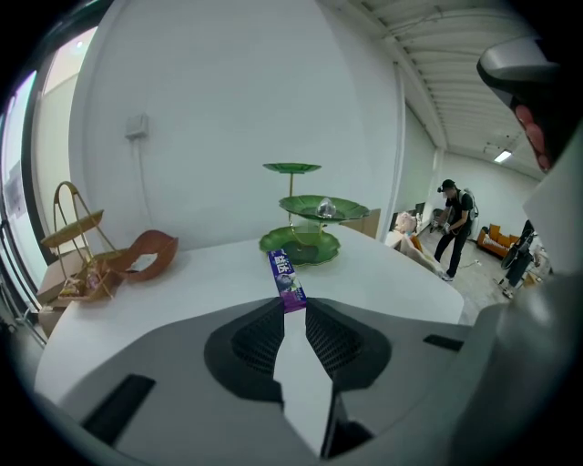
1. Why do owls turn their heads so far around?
Their eyes are fixed in their sockets, so they turn their heads to look around.
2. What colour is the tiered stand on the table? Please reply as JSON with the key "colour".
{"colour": "green"}
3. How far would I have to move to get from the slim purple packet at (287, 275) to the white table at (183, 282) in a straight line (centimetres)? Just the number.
34.9
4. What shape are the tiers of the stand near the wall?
Round, like shallow dishes
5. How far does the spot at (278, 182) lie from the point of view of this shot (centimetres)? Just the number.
64.5
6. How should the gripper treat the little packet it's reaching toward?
Grip it gently so the wrapper and whatever is inside don't get crushed.
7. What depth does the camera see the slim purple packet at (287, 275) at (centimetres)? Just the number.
12.5
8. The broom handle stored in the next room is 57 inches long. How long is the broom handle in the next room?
57 inches
